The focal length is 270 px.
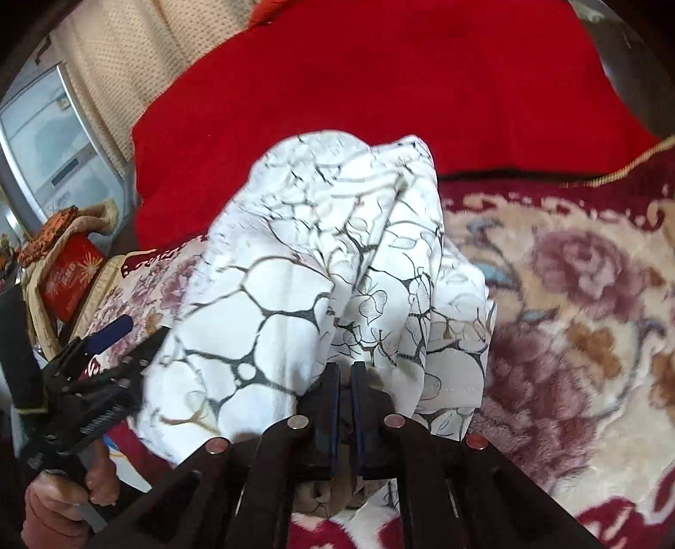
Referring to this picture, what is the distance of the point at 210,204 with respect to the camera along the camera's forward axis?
56.7 cm

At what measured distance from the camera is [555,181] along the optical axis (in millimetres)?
295

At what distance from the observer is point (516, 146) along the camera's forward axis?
1.018 ft

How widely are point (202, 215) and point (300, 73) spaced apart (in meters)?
0.399

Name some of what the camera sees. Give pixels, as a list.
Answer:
- red box (71, 277)
- floral blanket (574, 307)
- garment (294, 264)

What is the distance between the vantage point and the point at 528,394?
136 millimetres

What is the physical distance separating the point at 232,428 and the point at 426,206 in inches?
6.57

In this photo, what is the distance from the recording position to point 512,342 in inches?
6.68

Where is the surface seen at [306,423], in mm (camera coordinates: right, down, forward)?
(-10, 46, 73)

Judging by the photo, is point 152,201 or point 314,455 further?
point 152,201

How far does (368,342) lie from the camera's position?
124 mm

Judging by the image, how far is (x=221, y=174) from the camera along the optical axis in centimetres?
54.0

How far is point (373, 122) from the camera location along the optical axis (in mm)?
398

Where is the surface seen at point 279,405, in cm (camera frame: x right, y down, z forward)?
(-2.1, 4.6, 8.5)

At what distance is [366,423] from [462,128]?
43.2 centimetres

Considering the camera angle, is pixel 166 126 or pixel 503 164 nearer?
pixel 503 164

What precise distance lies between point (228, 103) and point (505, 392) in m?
0.712

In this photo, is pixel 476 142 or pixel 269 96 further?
pixel 269 96
